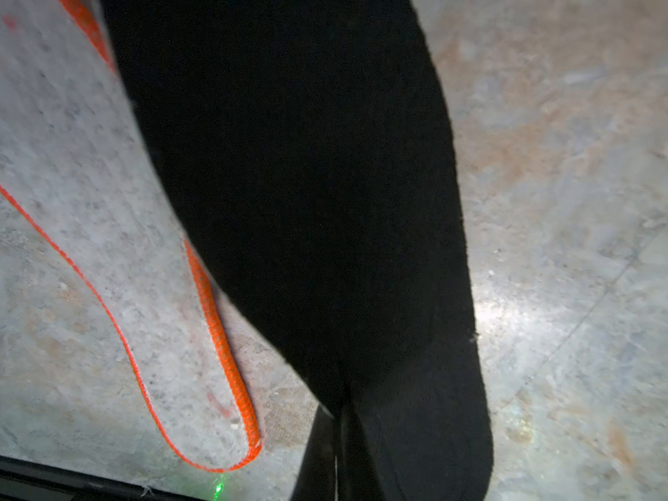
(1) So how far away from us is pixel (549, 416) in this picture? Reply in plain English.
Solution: That's 0.127 metres.
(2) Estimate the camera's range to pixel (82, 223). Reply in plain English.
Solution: I'd say 0.123 metres.
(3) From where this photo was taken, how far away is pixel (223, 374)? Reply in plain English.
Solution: Its depth is about 0.141 metres.
